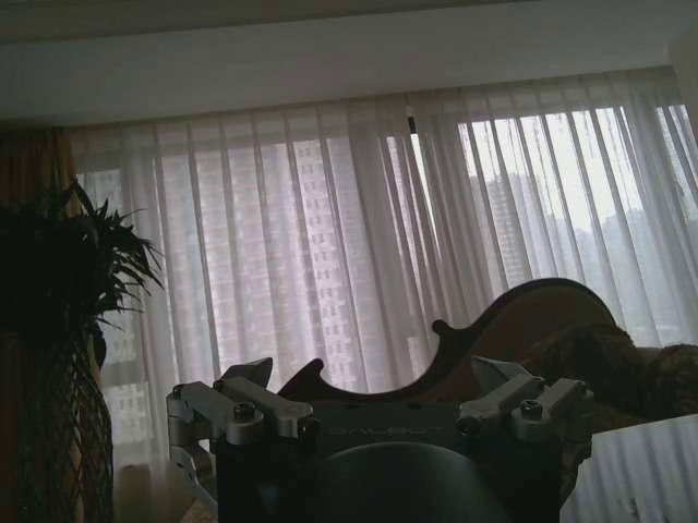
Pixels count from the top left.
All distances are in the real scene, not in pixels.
- Can you measure the spot at pixel <371, 278> to the spot at pixel <260, 266>?
- about 0.63 m
- depth from camera for the spot at pixel <459, 241>
- about 2.54 m
- how far between the spot at pixel <332, 197> and the spot at pixel <14, 341>
- about 1.72 m
- Could you estimate how far the spot at pixel <260, 266> is from the camera?
- about 2.38 m
- What is the Euclidean distance between the spot at pixel <371, 257> and the spot at pixel <459, 241>?
- about 0.54 m
- which is nearer, the spot at pixel <660, 202> or the spot at pixel <14, 341>
- the spot at pixel <14, 341>
